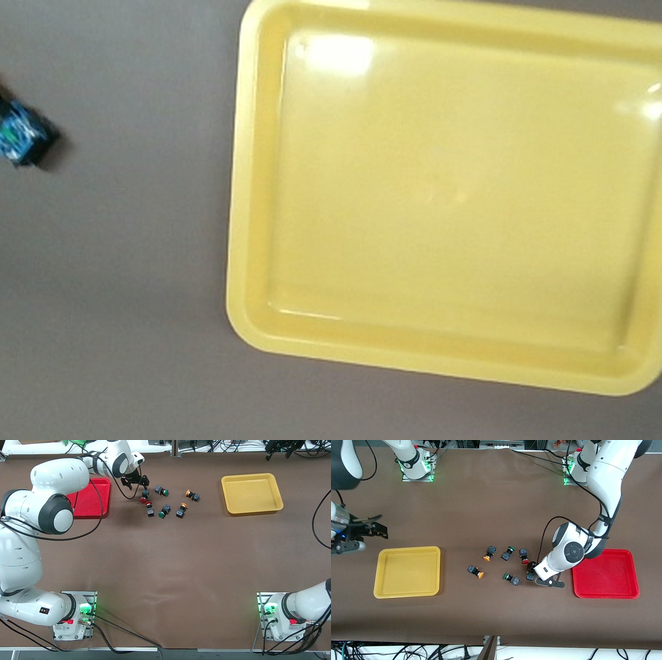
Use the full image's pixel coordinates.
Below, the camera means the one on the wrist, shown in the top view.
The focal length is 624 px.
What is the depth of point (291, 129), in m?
0.466
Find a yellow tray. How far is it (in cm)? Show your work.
Pixel: (473, 196)
Edges: (445, 375), (490, 3)
Size in the image = √((490 - 445)² + (375 - 3)²) = 375 px
True size ≈ 26.8 cm
Depth = focal length · true size / size in the image = 624 · 26.8 / 375 = 44.6 cm
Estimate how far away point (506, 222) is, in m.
0.473
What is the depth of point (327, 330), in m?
0.488
